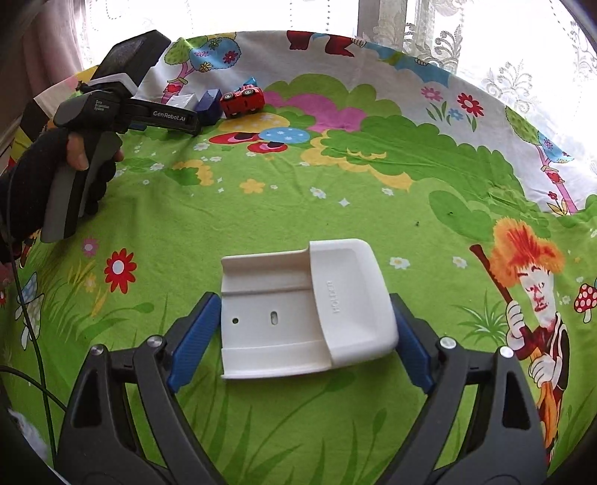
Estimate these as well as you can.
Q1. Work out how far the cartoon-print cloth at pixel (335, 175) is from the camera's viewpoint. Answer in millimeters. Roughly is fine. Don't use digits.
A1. one hundred eighty-six millimetres

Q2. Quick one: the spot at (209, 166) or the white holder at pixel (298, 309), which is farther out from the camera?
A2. the spot at (209, 166)

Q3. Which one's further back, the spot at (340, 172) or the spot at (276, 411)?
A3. the spot at (340, 172)

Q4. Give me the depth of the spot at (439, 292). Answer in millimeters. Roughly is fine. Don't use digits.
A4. one hundred twenty millimetres

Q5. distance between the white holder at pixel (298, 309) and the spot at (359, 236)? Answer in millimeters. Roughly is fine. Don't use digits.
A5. sixty-four millimetres

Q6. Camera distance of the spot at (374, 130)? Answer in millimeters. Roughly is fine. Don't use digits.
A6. two hundred thirty-five millimetres

